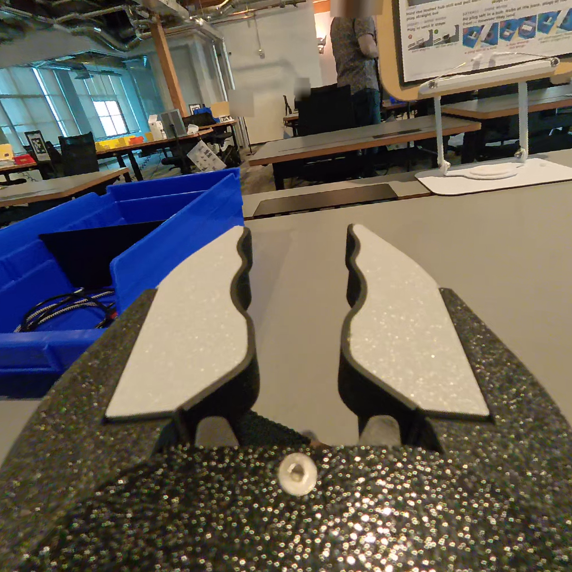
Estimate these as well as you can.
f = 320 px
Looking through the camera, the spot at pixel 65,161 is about 8.8 feet away.
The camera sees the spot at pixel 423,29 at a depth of 1.6 feet.
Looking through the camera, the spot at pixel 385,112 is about 11.9 feet away.
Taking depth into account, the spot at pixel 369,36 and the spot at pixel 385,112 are 4.9 feet apart.
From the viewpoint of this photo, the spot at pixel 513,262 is 1.0 feet away.
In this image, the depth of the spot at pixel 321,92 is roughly 8.3 feet.
